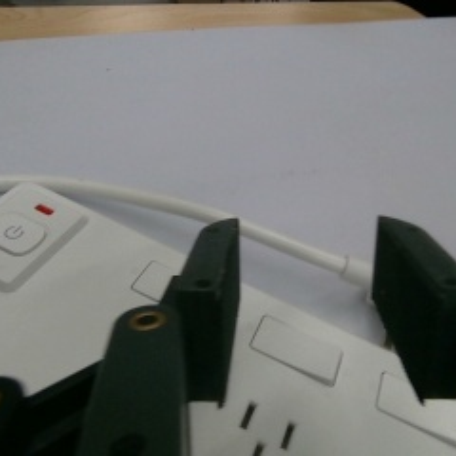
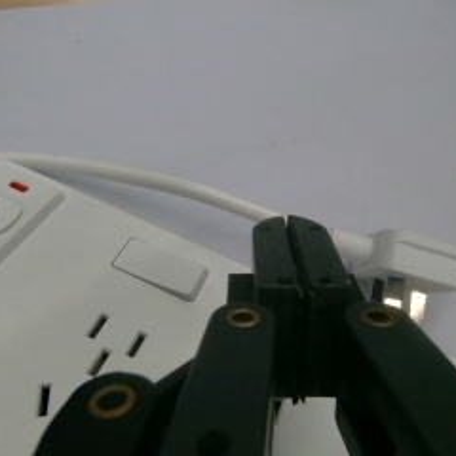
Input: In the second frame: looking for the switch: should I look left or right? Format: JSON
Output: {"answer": "left"}
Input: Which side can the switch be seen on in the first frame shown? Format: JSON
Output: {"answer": "right"}
